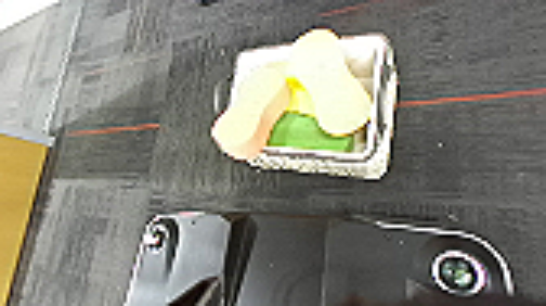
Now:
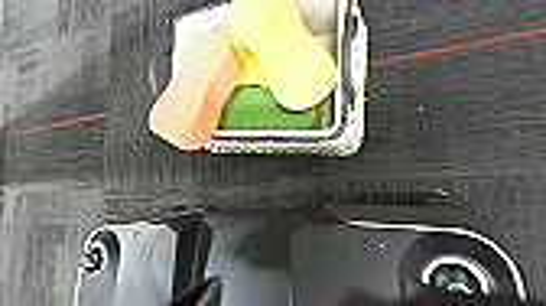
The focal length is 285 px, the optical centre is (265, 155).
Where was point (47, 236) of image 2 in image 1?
[89, 227]
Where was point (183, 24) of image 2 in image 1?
[245, 58]
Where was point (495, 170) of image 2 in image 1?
[501, 203]
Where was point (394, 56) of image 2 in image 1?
[419, 100]
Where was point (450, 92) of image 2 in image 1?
[465, 134]
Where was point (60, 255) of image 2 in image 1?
[99, 245]
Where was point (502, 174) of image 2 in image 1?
[506, 207]
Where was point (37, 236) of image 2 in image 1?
[80, 226]
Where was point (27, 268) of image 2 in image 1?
[67, 255]
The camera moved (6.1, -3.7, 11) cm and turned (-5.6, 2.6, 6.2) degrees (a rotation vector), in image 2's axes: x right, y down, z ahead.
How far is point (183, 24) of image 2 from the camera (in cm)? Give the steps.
In image 1: (245, 58)
Lens distortion: small
Without the rotation = (245, 58) rotated by (5.6, -2.6, -6.2) degrees = (219, 29)
Shift in x = 219 − 183 = 36 px
Pixels from centre = 219 − 265 = -46 px
Depth = (focal length × move right − pixels from centre × move ahead) / shift = (285 × 6.1 − (-46) × 11) / 36 = (1738.5 − (-506)) / 36 = 2244.5 / 36 = 62.3 cm
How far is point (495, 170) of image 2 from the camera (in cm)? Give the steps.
In image 1: (501, 203)
Lens distortion: small
Without the rotation = (501, 203) rotated by (5.6, -2.6, -6.2) degrees = (481, 150)
Shift in y = 150 − 170 = -20 px
Pixels from centre = 150 − 155 = -5 px
Depth = (focal length × move down − pixels from centre × move ahead) / shift = (285 × (-3.7) − (-5) × 11) / (-20) = (-1054.5 − (-55)) / (-20) = -999.5 / (-20) = 50.0 cm
